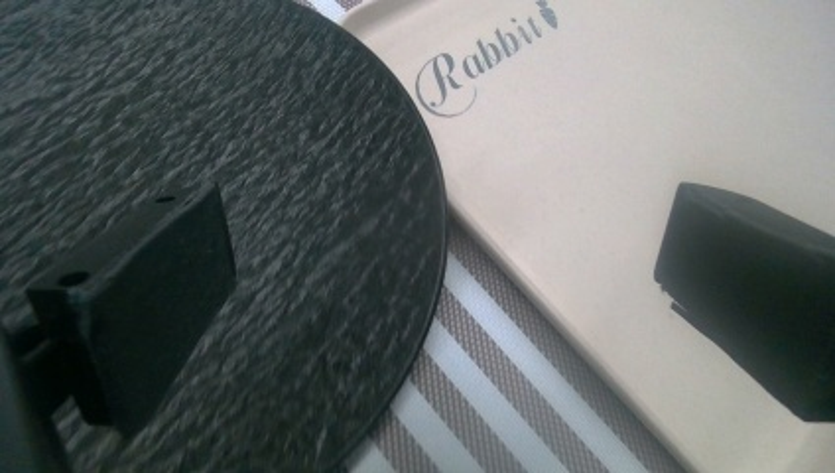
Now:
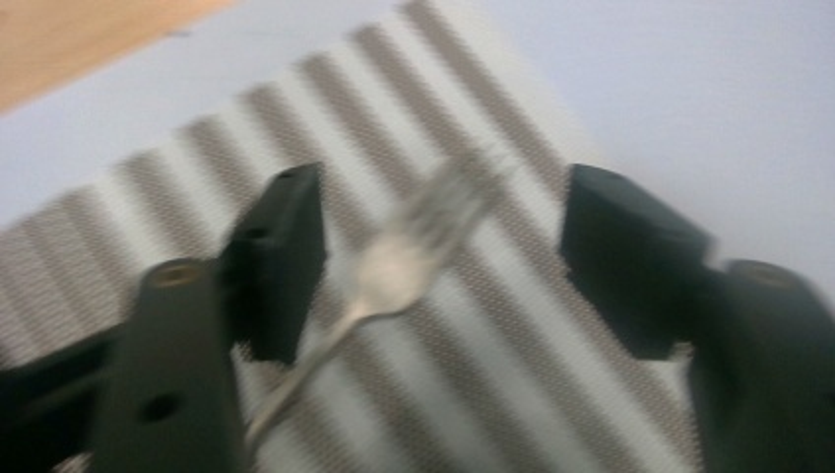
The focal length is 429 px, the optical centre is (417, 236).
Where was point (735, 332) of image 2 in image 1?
on the gripper
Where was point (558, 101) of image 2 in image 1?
out of view
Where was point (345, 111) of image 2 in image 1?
out of view
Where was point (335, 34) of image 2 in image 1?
out of view
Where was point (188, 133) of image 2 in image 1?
out of view
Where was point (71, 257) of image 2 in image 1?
out of view
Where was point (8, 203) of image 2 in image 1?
out of view
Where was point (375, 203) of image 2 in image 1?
out of view
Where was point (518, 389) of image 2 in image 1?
out of view
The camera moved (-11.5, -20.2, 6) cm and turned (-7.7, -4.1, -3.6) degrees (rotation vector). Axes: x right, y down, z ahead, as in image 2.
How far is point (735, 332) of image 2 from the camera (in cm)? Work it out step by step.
Match in image 1: it moves with the camera, so can't triangulate
Depth ≈ 6.2 cm
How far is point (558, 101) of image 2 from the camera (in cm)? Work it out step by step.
Match in image 1: out of view, so can't triangulate
Depth ≈ 15.9 cm
